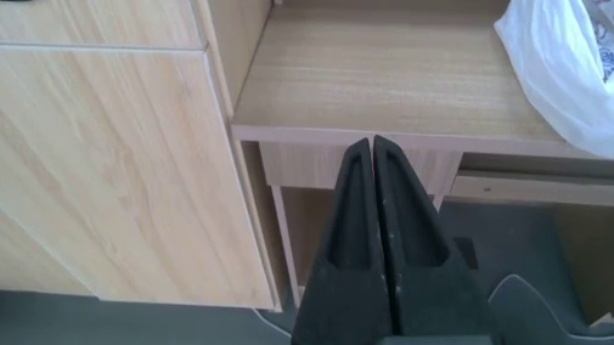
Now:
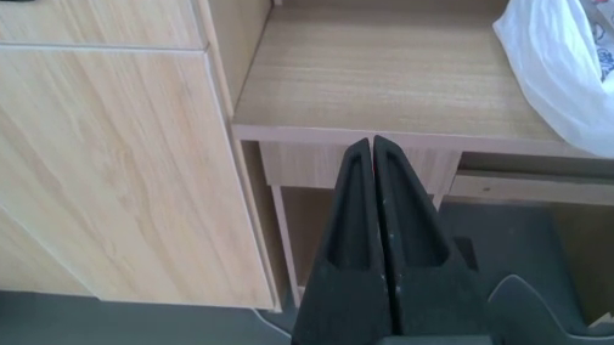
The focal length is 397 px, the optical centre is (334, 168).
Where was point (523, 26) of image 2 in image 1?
[525, 25]
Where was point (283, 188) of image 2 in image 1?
[284, 189]
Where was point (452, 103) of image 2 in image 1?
[453, 104]
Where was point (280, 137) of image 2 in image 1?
[280, 138]
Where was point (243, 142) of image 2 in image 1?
[243, 143]
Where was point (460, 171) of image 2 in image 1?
[460, 172]
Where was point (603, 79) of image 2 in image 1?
[605, 79]
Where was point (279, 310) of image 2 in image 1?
[279, 310]
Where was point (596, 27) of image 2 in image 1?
[598, 26]
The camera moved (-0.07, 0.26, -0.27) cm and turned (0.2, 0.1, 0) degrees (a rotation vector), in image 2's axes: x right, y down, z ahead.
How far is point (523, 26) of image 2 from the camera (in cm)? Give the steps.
Same point in image 1: (525, 25)
Lens distortion: small
With the camera's turn undone = (525, 25) rotated by (-0.2, -0.1, 0) degrees = (524, 27)
Shift in x = 524 - 523 = 1 px, too small to triangulate
Depth: about 59.1 cm
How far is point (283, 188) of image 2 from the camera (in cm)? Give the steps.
Same point in image 1: (284, 189)
Lens distortion: small
With the camera's turn undone = (284, 189) rotated by (-0.2, -0.1, 0) degrees = (283, 190)
Shift in y = 190 - 188 = 2 px, too small to triangulate
Depth: about 68.9 cm
